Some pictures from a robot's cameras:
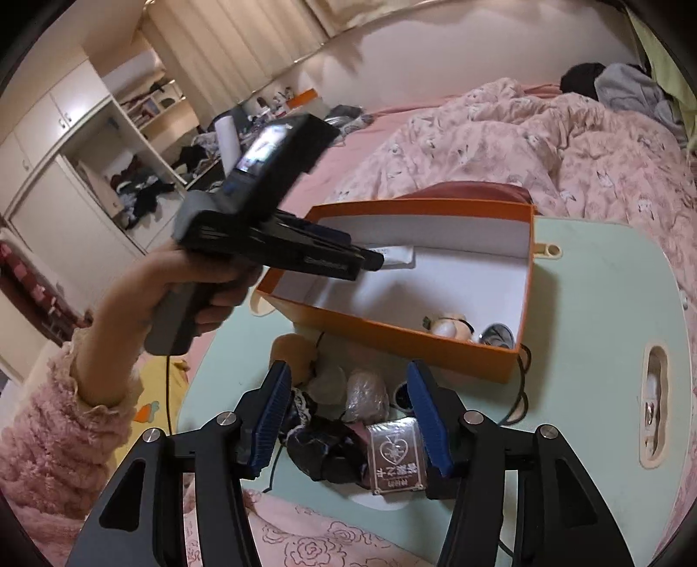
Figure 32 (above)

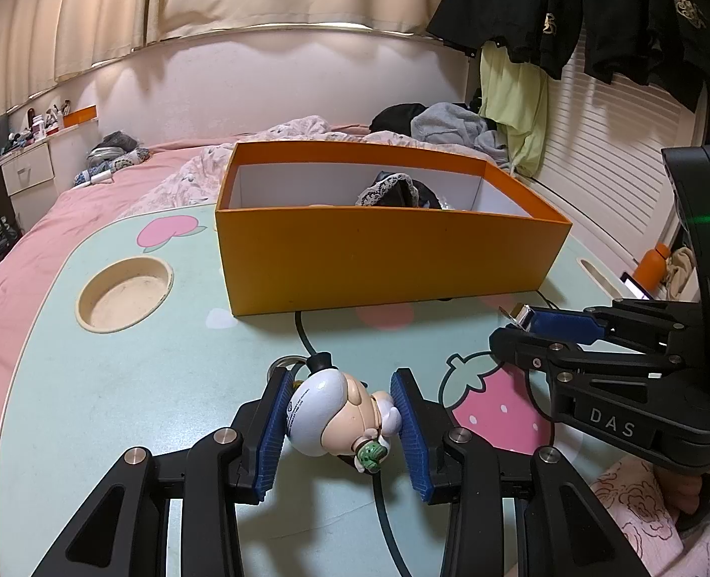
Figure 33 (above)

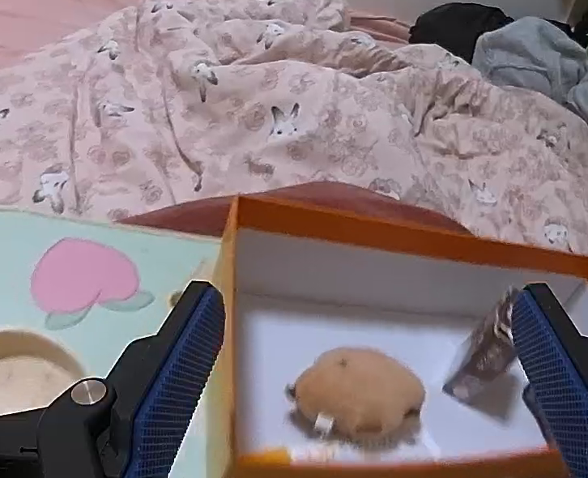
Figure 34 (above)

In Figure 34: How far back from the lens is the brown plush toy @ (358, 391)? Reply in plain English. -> 0.210 metres from the camera.
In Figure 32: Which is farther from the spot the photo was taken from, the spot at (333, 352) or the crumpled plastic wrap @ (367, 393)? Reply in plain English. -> The spot at (333, 352), it's more distant.
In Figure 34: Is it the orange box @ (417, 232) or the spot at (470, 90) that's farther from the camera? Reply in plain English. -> The spot at (470, 90) is more distant.
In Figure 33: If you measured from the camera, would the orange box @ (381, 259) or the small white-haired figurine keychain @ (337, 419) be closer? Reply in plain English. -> Should be the small white-haired figurine keychain.
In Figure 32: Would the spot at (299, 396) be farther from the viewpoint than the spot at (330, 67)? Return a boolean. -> false
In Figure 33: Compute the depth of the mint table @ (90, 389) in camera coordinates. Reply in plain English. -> Its depth is about 0.113 metres.
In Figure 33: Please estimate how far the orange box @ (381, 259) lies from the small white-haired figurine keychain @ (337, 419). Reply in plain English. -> Roughly 0.096 metres in a straight line.
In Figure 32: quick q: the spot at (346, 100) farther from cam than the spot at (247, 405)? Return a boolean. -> true
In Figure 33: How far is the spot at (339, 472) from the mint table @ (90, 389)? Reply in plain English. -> About 0.136 metres, straight-line.
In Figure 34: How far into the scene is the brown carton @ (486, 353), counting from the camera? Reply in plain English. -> It's roughly 0.241 metres from the lens.
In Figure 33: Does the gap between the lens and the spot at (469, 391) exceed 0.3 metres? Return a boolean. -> false
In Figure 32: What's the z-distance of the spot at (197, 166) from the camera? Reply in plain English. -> It's roughly 1.732 metres from the lens.
